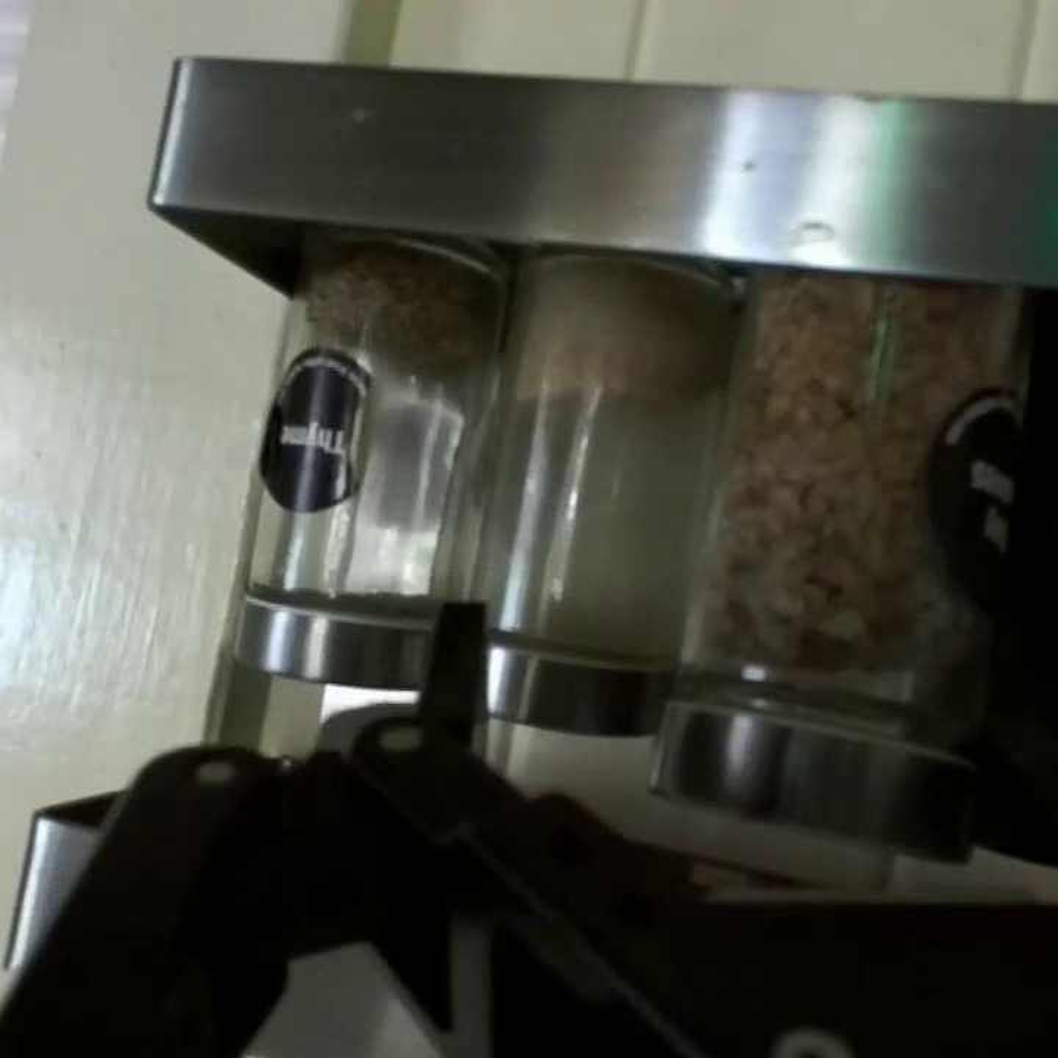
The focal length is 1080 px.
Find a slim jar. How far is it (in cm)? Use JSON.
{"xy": [394, 313], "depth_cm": 21.2}
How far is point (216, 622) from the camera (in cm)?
24.3
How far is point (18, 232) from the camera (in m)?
0.268
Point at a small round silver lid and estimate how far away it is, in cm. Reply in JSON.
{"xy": [786, 766], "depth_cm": 13.7}
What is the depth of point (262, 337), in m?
0.247
